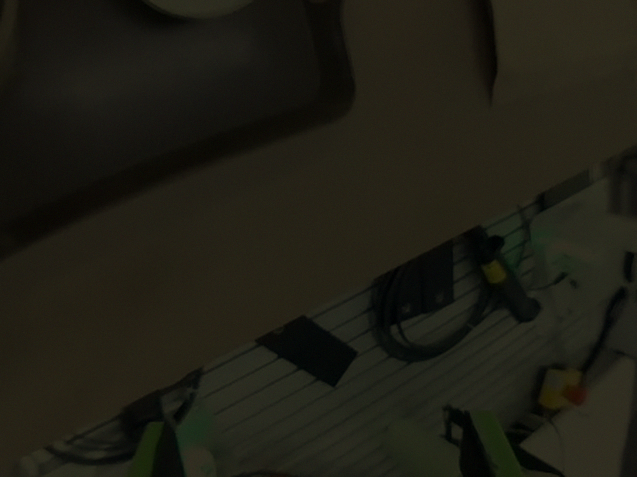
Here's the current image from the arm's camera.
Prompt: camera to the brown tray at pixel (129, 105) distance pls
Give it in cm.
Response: 35.2

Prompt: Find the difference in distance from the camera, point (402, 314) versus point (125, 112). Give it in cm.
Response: 34.4

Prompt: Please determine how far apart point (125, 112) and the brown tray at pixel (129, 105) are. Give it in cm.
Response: 0.6

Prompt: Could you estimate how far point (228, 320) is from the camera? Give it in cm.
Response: 43.1

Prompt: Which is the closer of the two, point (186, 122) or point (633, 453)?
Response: point (186, 122)

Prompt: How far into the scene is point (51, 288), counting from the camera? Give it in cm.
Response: 35.3

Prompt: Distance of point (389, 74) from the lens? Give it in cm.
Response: 45.7

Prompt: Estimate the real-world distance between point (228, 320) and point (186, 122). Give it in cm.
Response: 16.9

